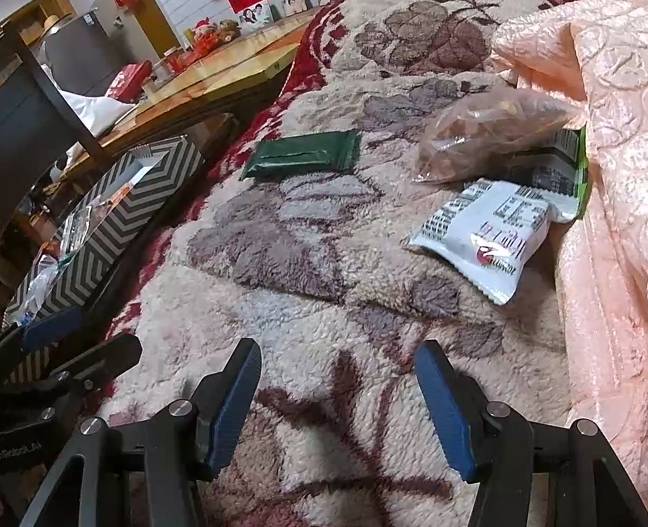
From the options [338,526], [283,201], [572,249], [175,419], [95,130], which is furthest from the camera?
[95,130]

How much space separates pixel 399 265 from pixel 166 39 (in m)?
2.953

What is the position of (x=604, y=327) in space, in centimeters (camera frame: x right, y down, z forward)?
(11.2, 2.5, 9.1)

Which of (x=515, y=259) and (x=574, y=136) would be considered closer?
(x=515, y=259)

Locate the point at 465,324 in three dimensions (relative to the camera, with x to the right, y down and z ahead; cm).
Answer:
(6.2, 2.7, 13.2)

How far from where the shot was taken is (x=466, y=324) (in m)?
0.131

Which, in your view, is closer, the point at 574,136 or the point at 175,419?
the point at 175,419

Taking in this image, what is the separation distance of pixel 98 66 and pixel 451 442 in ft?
10.508

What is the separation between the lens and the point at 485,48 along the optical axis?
28.6cm

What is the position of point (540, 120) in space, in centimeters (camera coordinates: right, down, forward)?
(10.4, -7.0, 12.0)

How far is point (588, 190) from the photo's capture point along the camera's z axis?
0.121 meters

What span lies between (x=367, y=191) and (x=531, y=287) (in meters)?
0.119

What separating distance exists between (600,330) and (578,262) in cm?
3.4

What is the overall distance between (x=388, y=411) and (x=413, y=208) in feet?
0.383

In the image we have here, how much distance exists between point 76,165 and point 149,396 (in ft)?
4.669

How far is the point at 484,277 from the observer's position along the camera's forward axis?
11.6 cm

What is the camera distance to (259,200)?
23.8 centimetres

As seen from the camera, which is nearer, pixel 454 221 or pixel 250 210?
pixel 454 221

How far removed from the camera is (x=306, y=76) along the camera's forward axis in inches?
16.58

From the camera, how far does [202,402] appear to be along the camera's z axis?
0.265 ft

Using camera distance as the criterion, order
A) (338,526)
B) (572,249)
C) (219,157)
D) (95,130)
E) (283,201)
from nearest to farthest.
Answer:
(338,526) < (572,249) < (283,201) < (219,157) < (95,130)

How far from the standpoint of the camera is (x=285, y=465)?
11.8 centimetres

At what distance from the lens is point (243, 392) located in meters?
0.096
